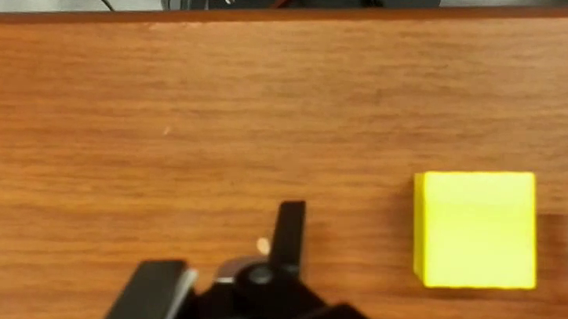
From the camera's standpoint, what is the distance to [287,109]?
19.5cm

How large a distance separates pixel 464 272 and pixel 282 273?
0.221ft

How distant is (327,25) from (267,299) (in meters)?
0.112

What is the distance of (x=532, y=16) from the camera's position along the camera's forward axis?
18.5cm

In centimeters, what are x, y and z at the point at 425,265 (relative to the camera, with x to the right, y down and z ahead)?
(4.1, 3.1, 16.4)

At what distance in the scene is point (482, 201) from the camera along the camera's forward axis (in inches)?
6.36

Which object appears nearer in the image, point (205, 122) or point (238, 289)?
point (238, 289)

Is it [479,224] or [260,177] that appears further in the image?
[260,177]

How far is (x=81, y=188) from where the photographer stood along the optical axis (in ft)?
0.669

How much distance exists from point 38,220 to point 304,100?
0.323 feet

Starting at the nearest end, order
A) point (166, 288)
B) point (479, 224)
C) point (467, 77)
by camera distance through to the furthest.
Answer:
point (166, 288) < point (479, 224) < point (467, 77)

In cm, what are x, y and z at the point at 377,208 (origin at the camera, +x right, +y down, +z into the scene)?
(3.1, 1.6, 18.8)

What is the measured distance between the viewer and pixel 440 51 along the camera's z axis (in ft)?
0.618

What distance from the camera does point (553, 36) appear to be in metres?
0.182

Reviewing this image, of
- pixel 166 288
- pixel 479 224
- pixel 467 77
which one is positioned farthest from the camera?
pixel 467 77

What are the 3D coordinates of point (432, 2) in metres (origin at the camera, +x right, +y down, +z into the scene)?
(0.176, -0.186, 0.667)

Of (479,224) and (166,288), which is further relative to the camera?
(479,224)

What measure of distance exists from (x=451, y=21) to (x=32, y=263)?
0.163m

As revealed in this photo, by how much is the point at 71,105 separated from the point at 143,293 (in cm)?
11.5

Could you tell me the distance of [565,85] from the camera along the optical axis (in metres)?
0.181

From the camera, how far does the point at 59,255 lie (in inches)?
8.01

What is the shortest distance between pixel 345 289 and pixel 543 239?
67 mm

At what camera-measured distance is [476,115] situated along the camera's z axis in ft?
0.609
